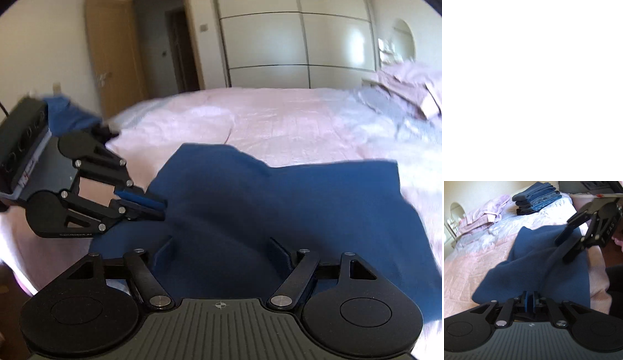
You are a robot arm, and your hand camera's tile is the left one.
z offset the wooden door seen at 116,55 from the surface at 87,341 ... 1.69 m
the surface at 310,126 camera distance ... 0.47 m
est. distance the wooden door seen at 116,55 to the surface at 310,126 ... 2.32 m
